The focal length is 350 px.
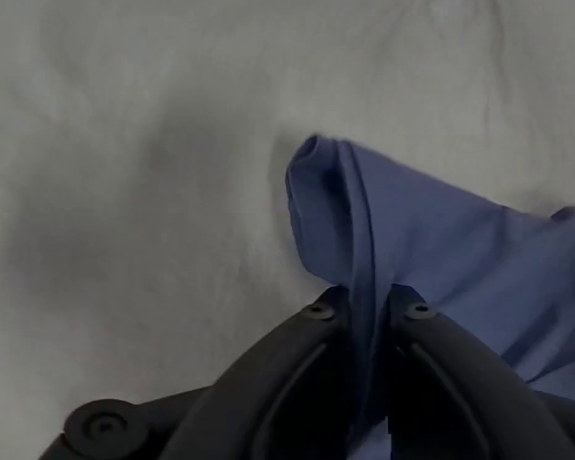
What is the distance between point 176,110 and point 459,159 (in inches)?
6.59

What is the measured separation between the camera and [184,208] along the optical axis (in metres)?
0.15

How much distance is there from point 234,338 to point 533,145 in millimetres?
257

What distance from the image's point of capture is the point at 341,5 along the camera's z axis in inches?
8.00

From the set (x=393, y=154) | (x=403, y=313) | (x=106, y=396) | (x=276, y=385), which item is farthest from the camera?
(x=393, y=154)

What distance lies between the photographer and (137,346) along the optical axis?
0.13 m

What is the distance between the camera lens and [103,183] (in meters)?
0.14

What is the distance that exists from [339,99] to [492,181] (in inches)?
4.57

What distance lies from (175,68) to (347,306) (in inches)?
5.45

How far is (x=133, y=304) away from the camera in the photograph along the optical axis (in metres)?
0.13

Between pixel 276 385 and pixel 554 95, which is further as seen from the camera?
pixel 554 95

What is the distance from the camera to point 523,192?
20.9 cm

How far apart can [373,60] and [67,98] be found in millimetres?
178

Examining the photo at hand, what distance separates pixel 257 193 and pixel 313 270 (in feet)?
0.14

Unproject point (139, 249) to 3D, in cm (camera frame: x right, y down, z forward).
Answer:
(-6.0, 1.0, 14.0)

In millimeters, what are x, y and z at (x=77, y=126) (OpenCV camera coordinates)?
(-98, -39, 140)

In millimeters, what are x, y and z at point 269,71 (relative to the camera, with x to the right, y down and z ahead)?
(-12, -84, 175)

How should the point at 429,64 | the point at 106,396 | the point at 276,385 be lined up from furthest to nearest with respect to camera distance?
the point at 429,64
the point at 106,396
the point at 276,385

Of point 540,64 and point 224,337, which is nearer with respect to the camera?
point 224,337

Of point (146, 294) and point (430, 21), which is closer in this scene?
point (146, 294)

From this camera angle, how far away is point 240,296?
5.80 inches

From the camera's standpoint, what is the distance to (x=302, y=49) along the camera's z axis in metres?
0.18

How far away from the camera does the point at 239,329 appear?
14.4 cm
